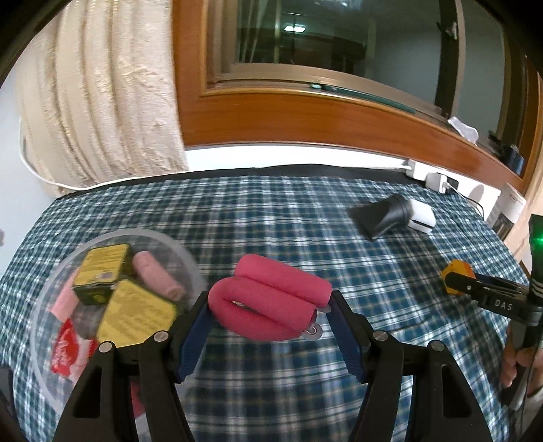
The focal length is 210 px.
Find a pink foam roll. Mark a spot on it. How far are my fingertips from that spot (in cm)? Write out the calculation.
Where the fingertips would meet: pixel (272, 293), depth ≈ 13.1 cm
Pink foam roll: pixel (268, 301), depth ≈ 9.5 cm
Ahead = object depth - fingertip depth = 9.5 - 13.1 = -3.6 cm
Right of the fingertips ≈ -0.2 cm
Down from the fingertips ≈ -0.6 cm
Distance = √(ahead² + right² + down²) = √((-3.6)² + (-0.2)² + (-0.6)²) = 3.7 cm
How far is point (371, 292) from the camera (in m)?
0.20
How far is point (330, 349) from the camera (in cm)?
15.6
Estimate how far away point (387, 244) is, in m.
0.26
